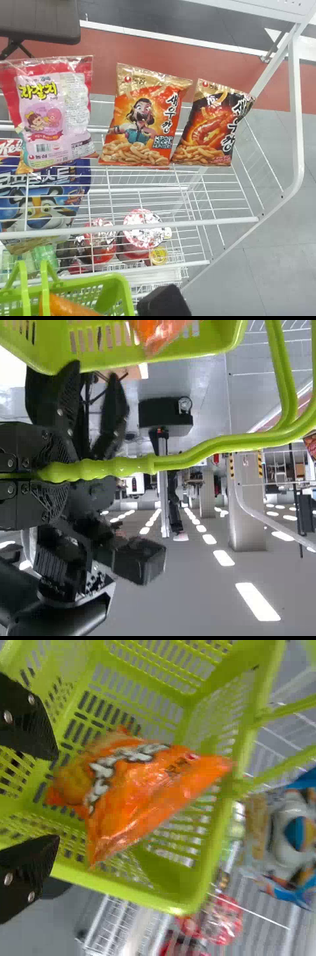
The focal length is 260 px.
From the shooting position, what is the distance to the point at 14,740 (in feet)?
0.45

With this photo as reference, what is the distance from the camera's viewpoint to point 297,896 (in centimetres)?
38.9

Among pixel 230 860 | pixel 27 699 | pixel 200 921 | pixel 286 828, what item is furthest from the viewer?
pixel 230 860

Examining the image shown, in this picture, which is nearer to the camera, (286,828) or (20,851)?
(20,851)

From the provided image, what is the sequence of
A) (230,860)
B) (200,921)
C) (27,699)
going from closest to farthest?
(27,699), (200,921), (230,860)

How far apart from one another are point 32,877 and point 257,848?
401 millimetres

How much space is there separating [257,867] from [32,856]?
1.305 ft

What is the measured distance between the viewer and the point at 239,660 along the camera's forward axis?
330 millimetres

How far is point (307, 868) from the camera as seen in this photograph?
1.246 ft

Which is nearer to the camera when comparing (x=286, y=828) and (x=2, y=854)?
(x=2, y=854)

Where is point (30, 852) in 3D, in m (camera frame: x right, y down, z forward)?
(-0.071, 0.030, 0.143)

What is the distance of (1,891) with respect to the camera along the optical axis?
0.12m

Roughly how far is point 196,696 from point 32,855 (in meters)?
0.38

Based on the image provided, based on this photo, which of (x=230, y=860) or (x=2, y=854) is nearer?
(x=2, y=854)

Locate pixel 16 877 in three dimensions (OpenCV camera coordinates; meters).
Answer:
(-0.072, 0.041, 0.129)

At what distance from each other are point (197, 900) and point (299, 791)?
305mm

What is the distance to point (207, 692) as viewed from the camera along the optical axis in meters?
0.41

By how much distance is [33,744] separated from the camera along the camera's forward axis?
0.15 m

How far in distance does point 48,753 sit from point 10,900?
86 millimetres

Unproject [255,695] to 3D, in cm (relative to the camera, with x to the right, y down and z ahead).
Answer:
(10.2, -10.9, 27.4)

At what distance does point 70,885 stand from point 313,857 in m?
0.61

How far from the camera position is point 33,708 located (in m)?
0.14

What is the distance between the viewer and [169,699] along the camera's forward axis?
45.4 centimetres
